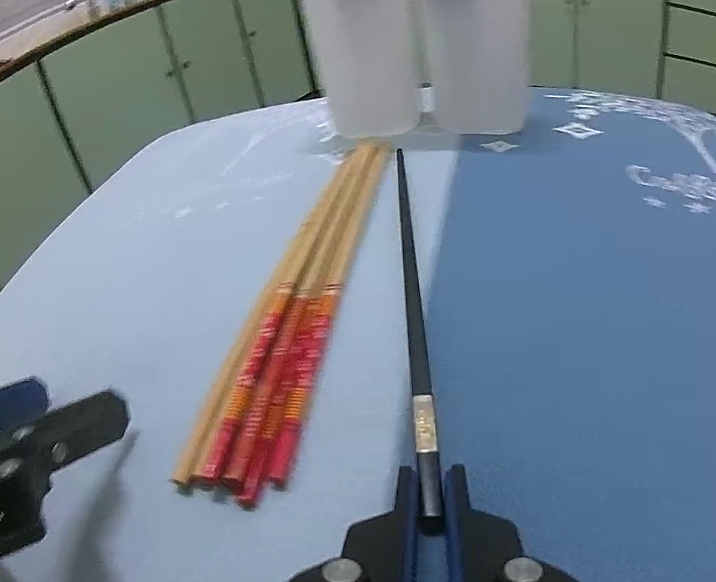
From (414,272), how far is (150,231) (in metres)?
0.198

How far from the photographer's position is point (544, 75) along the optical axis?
1.796m

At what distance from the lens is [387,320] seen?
0.178m

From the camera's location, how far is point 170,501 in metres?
0.136

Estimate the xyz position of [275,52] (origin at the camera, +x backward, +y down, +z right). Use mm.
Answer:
(-2008, -1139, -421)

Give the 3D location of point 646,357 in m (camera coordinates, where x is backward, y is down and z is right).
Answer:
(-0.139, 0.020, 0.099)

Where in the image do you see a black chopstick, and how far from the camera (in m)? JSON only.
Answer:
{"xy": [411, 296], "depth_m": 0.177}

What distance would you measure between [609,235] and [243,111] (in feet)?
6.479

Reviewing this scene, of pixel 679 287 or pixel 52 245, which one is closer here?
pixel 679 287

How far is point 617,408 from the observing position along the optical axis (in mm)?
126

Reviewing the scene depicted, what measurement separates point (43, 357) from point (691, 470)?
30.1 cm

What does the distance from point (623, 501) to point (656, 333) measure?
71 millimetres

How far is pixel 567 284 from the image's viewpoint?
0.570 ft

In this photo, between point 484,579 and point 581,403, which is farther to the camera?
point 581,403

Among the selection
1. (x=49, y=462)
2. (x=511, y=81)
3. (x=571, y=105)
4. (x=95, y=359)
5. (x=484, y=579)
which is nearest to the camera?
(x=484, y=579)

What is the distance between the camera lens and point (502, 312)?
16.9 centimetres

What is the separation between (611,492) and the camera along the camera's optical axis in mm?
106

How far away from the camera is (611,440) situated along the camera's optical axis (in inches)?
4.68

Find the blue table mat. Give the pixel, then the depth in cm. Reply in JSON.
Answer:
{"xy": [659, 342], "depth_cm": 14.2}
